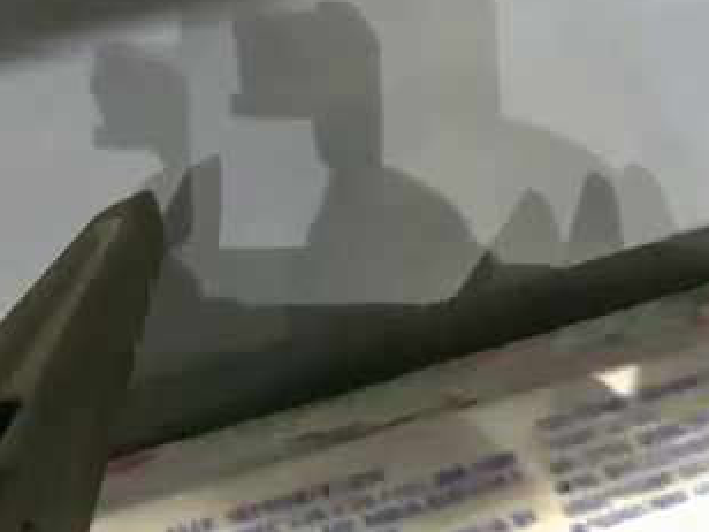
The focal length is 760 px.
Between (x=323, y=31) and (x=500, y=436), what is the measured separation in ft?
0.360

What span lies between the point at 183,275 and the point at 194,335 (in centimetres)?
1.4

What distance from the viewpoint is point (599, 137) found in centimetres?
18.3

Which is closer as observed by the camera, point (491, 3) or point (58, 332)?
point (58, 332)

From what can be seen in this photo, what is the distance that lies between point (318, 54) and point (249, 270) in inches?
2.16

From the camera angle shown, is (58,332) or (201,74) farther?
(201,74)

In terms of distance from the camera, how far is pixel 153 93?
7.17 inches

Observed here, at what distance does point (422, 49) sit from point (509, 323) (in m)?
0.070

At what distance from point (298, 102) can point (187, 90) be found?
2.6 cm

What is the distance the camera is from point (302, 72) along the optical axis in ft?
0.601

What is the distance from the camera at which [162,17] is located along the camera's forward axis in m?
0.184

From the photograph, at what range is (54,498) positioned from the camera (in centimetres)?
9.0

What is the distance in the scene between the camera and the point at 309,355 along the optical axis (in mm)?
179

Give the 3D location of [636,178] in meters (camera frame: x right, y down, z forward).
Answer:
(0.069, -0.021, 0.182)

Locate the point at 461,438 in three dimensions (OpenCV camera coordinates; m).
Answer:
(0.017, 0.028, 0.122)

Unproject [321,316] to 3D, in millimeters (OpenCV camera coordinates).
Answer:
(-8, 12, 180)

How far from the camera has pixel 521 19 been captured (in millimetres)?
185

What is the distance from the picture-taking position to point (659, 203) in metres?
0.182

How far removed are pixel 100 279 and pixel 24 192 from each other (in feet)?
0.281

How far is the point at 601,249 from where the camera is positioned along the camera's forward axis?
0.181 metres

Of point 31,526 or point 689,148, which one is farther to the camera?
point 689,148
